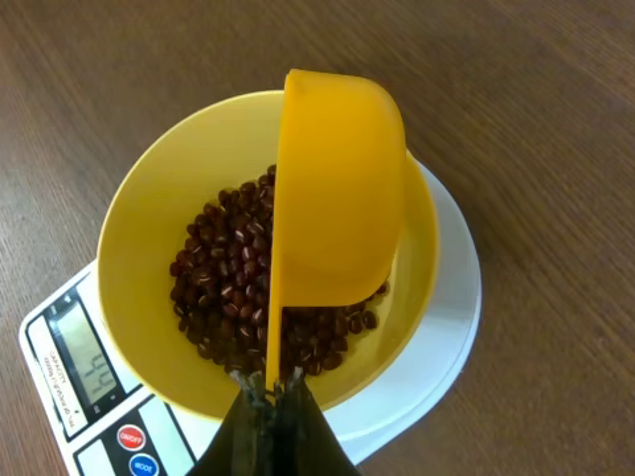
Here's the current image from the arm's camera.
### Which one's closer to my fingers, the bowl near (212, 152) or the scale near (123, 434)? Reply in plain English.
Checking the bowl against the scale, the one nearer my gripper is the bowl.

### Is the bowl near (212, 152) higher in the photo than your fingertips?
Yep.

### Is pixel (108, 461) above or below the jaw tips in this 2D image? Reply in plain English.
In the 2D image, pixel (108, 461) is below the jaw tips.

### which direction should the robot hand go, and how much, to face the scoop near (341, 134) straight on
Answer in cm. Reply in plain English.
To point right at the scoop, I need to shift 1.6 cm right and 4.9 cm up.

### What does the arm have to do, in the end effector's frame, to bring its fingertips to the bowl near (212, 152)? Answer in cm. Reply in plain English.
The fingertips will meet the bowl near (212, 152) after a gripper-frame move of 3.0 cm left, 2.8 cm up and 10.8 cm forward.

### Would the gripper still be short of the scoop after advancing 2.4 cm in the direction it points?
yep

